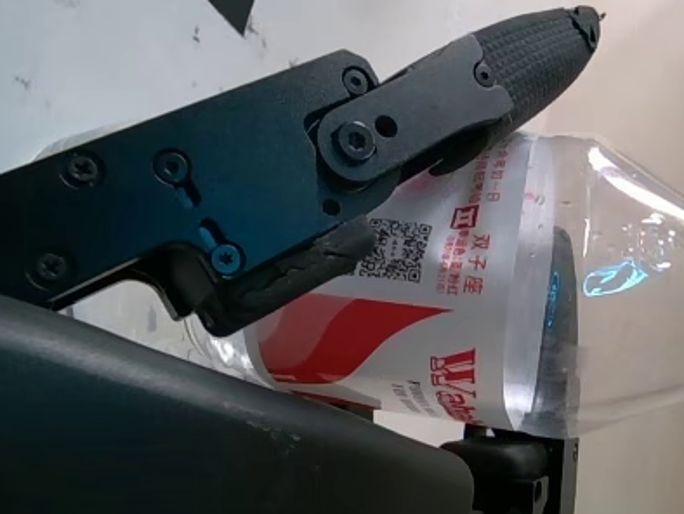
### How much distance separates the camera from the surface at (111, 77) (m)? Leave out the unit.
0.194

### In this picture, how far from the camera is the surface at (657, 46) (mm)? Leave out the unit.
684

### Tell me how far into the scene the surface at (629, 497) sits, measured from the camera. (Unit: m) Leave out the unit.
0.623

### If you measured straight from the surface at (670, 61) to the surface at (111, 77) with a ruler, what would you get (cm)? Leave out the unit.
65.2

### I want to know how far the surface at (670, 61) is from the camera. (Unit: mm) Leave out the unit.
681

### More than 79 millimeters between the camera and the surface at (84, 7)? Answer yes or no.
Yes.

